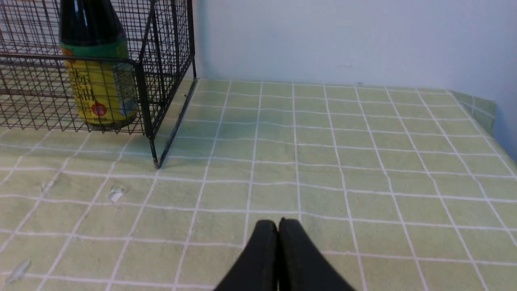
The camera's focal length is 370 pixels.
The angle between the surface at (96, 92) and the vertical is 4°.
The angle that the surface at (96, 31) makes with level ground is 69°.
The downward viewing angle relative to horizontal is 35°.
